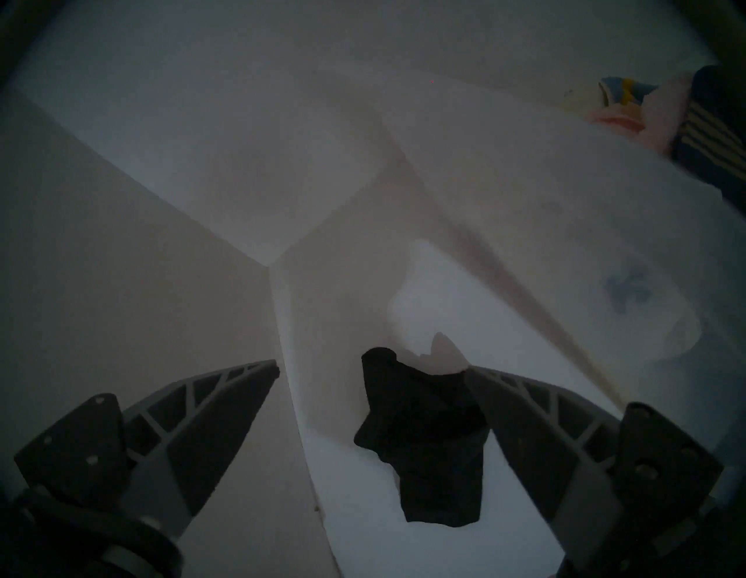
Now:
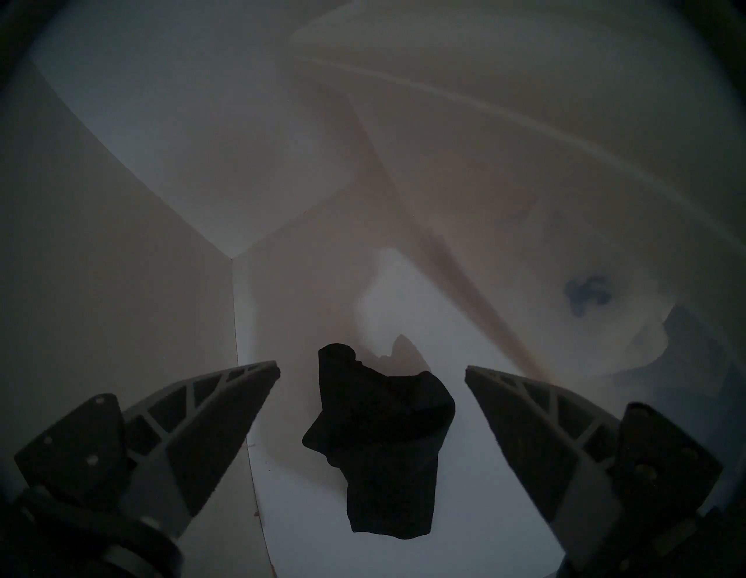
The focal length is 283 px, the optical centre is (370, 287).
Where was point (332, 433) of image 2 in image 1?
[380, 431]
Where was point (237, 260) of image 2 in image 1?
[273, 267]
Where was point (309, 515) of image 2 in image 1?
[365, 507]
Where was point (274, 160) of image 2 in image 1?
[296, 167]
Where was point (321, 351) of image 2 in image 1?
[364, 356]
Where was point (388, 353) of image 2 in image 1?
[428, 352]
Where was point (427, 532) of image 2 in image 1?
[476, 519]
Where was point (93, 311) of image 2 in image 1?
[147, 340]
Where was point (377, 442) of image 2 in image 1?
[424, 439]
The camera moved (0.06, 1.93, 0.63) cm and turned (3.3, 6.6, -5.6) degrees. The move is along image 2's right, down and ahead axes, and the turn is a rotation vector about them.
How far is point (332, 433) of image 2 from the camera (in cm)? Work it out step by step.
In image 1: (380, 431)
Lens distortion: small
Corrected for the turn = (380, 431) rotated by (-3.3, -6.6, 5.6) degrees = (332, 452)
Disparity in y = 452 - 433 = 19 px
Pixels from centre = 452 - 287 = 165 px
Depth = (focal length * move down - pixels from centre * move ahead) / disparity = (283 * 1.93 - 165 * 0.63) / 19 = (546.19 - 103.95) / 19 = 442.24 / 19 = 23.3 cm
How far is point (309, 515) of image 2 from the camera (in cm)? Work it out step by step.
In image 1: (365, 507)
Lens distortion: too large to triangulate
Depth by eye: about 22.8 cm
